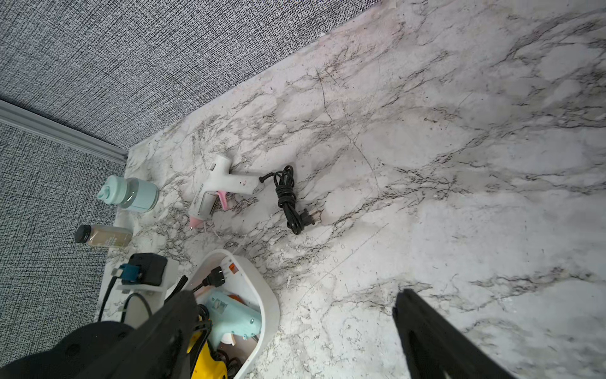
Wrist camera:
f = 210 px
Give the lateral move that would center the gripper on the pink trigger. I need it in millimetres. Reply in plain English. Roughly 158 mm left for the pink trigger.
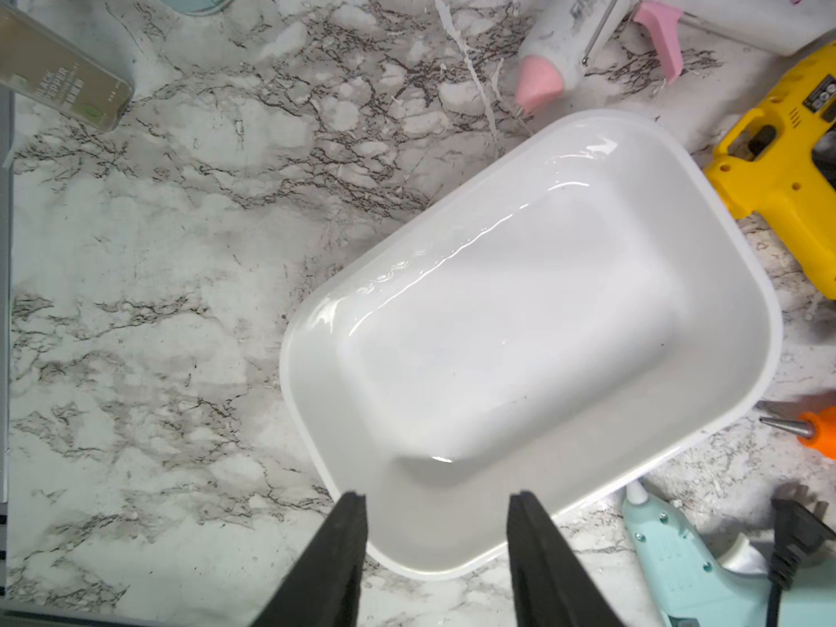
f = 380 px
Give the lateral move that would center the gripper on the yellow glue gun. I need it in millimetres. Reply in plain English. Roughly 184 mm right for the yellow glue gun.
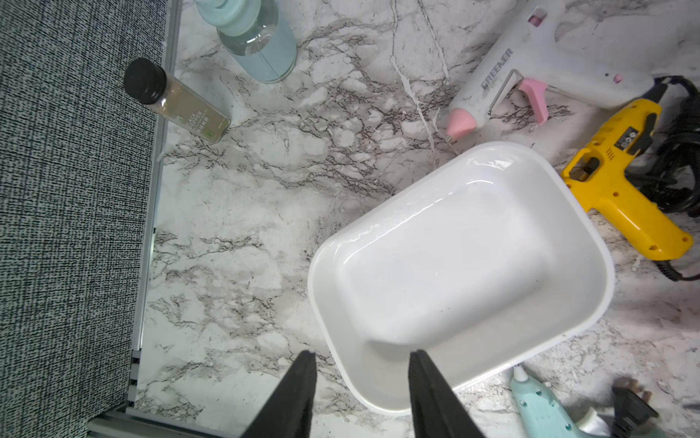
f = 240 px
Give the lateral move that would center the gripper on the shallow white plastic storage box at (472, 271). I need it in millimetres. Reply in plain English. Roughly 123 mm right for the shallow white plastic storage box.
